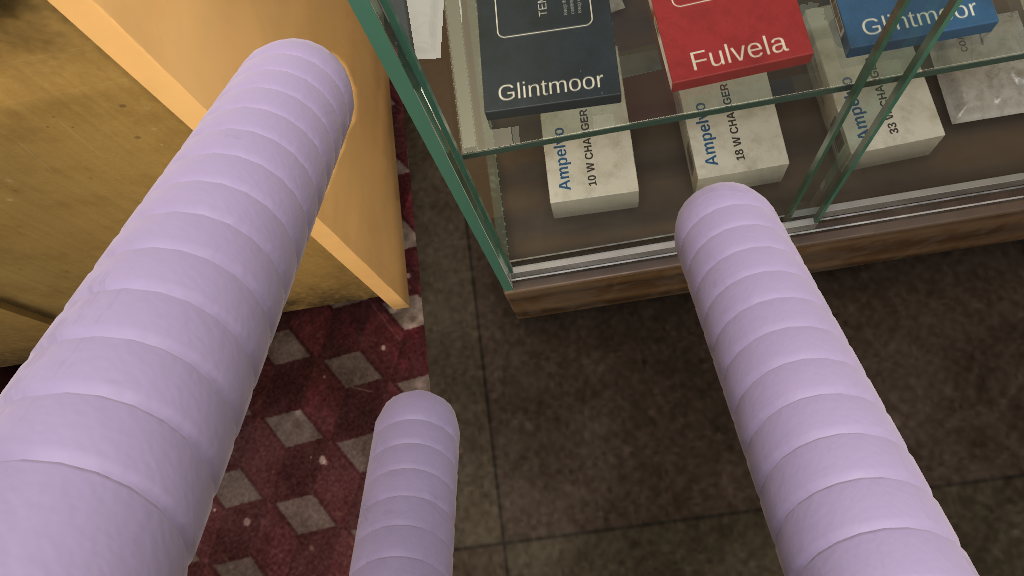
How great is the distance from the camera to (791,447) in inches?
3.34

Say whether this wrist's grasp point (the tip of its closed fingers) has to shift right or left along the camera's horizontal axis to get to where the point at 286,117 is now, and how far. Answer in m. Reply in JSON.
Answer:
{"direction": "left", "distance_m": 0.022}

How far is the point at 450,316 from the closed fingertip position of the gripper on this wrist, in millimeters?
704

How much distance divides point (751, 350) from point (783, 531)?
2.4cm

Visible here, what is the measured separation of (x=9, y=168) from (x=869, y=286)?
73.9cm

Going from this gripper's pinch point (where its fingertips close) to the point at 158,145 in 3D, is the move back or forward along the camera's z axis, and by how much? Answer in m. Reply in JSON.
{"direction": "forward", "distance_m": 0.348}

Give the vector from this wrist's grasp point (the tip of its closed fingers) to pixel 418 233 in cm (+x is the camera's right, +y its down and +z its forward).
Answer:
(-9.9, -5.3, 73.2)

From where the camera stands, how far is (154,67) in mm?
396

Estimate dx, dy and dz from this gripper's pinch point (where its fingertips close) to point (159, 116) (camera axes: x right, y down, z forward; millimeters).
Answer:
(-200, -92, 317)

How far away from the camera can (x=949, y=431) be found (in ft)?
2.430

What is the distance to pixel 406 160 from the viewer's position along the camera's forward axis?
0.899 metres

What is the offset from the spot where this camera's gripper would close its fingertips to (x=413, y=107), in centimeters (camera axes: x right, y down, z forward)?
(-4.6, -8.5, 26.5)

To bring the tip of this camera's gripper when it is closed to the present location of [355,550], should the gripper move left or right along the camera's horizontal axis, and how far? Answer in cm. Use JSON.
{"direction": "left", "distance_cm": 2.1}

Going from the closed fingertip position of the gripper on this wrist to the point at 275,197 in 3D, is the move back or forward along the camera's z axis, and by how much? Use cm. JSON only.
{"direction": "back", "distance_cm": 6.0}

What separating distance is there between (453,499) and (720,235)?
66 mm

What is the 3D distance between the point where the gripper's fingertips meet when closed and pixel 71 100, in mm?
387

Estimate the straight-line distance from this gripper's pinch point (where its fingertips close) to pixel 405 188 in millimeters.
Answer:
765

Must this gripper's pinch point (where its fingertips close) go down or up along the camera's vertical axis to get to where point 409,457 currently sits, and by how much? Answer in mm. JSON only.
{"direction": "down", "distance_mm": 38}

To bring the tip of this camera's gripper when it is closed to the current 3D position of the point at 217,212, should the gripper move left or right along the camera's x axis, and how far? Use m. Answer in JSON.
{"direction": "left", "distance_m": 0.023}

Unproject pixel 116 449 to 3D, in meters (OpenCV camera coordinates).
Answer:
(-0.026, 0.010, 0.051)
